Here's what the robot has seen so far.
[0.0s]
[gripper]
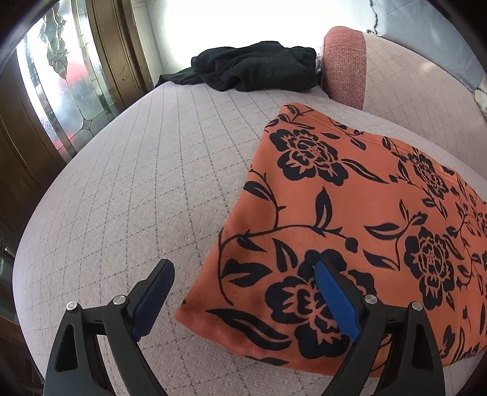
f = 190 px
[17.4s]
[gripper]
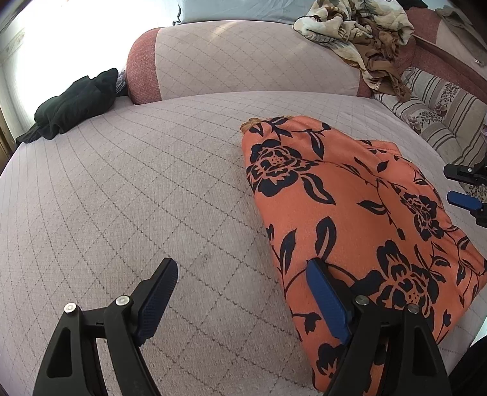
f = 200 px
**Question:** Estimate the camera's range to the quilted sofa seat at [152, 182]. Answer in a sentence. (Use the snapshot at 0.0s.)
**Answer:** Its depth is about 0.182 m.

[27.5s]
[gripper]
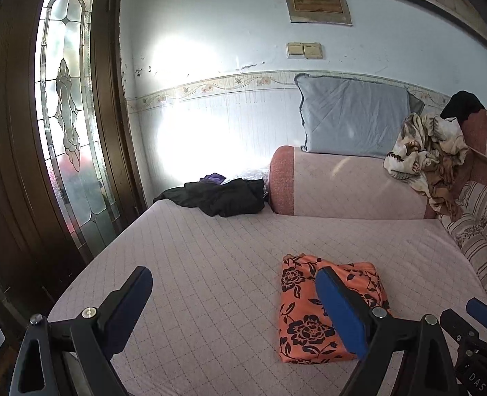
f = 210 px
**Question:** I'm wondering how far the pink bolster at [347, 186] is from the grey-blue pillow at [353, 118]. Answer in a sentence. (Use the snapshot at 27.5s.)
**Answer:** The distance is about 0.318 m.

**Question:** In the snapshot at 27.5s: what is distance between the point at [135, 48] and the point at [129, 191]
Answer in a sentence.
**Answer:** They're about 0.938 m apart.

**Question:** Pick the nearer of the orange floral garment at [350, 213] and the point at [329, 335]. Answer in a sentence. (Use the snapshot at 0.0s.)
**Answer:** The point at [329, 335] is closer.

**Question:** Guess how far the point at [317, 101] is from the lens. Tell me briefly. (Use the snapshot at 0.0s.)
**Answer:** 0.295 m, roughly.

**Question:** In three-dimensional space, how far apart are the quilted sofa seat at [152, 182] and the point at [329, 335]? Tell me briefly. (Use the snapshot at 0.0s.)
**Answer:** Best guess: 0.205 m.

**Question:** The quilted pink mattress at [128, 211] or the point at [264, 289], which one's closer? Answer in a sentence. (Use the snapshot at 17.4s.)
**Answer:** The point at [264, 289] is the nearer one.

